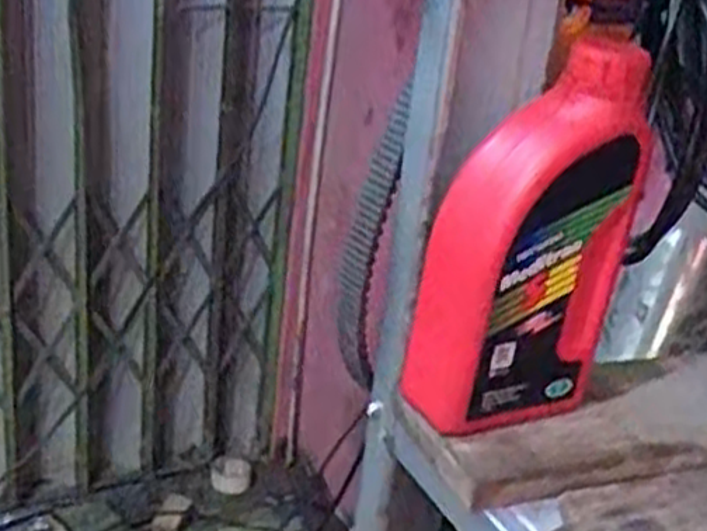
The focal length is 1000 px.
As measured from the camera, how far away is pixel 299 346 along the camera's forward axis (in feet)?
7.068

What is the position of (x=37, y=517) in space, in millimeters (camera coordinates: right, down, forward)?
(-641, 510, 2034)

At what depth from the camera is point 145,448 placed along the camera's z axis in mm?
2162

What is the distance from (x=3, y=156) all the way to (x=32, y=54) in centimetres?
33.2

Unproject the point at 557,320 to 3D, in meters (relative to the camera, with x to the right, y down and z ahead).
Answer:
(0.116, 0.032, 0.572)

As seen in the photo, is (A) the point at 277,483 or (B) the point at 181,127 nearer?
(B) the point at 181,127

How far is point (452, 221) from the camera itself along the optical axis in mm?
541

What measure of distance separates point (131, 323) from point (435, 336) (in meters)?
1.504

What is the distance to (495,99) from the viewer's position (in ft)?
1.939

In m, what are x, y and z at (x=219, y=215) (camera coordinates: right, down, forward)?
(-0.251, -0.093, 1.882)

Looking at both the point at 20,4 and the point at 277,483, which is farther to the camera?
the point at 277,483

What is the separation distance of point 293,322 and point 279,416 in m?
0.249

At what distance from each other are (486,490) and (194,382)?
5.444 ft

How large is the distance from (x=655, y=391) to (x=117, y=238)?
4.366 ft

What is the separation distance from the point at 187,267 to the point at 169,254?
0.060m

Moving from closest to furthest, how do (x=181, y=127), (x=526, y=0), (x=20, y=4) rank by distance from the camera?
(x=526, y=0)
(x=20, y=4)
(x=181, y=127)

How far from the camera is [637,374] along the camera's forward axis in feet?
2.226

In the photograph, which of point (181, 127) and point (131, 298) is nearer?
point (181, 127)

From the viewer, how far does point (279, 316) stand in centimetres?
209.1

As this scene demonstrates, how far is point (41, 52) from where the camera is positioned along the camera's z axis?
1.314 metres

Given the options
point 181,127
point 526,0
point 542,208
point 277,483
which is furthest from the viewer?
point 277,483

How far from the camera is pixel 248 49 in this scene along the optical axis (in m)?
1.700

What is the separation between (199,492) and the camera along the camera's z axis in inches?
83.94
